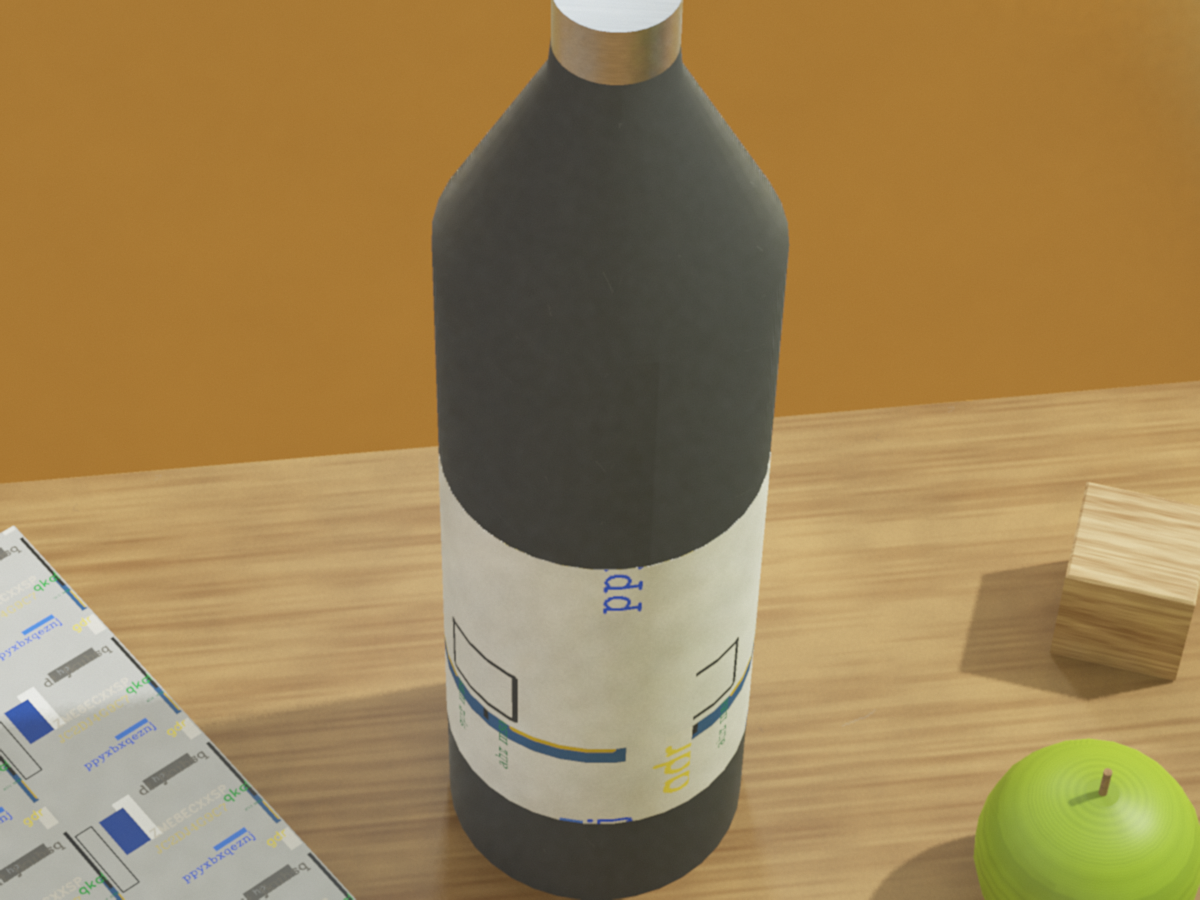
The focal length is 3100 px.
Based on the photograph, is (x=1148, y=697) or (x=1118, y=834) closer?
(x=1118, y=834)

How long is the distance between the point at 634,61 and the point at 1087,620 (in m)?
0.323

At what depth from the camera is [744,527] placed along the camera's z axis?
0.809 meters

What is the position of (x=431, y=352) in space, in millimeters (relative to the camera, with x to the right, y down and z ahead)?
(-77, -45, 1425)

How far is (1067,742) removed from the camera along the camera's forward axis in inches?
34.92

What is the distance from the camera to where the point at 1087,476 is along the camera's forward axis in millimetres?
1019

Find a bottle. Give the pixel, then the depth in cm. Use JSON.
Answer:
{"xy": [604, 459], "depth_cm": 75.9}

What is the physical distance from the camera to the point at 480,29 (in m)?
1.281

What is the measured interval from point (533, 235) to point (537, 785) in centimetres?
20.3

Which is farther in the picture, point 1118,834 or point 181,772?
point 181,772

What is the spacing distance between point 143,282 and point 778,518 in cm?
45.5

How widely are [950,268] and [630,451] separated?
692mm

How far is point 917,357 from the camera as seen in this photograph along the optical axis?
147.1 centimetres

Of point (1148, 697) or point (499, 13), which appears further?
point (499, 13)

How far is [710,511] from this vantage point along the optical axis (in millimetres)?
788

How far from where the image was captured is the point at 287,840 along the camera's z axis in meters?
0.900

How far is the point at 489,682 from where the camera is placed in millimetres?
848

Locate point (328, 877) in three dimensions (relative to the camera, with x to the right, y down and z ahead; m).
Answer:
(-0.078, 0.123, 0.892)
